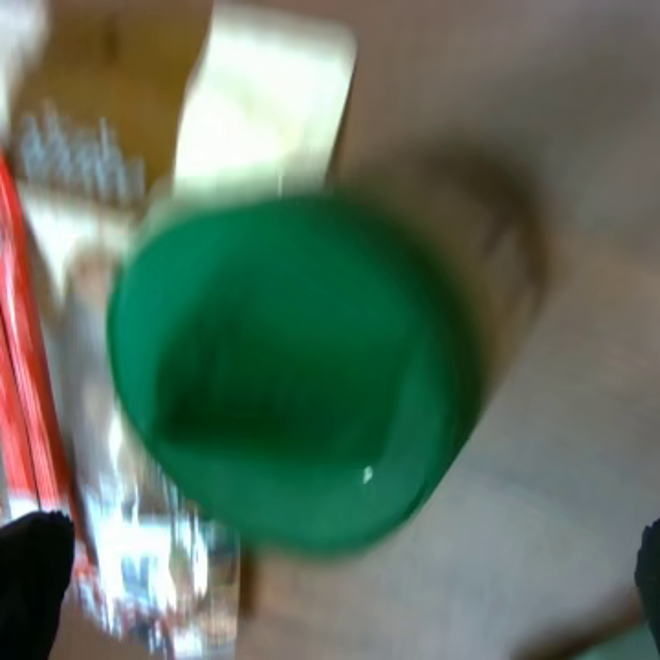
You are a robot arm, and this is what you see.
Q1. Report fingertip-to-green lid range. Use a full sentence.
A1. The distance from the fingertips to the green lid is 1.4 inches.

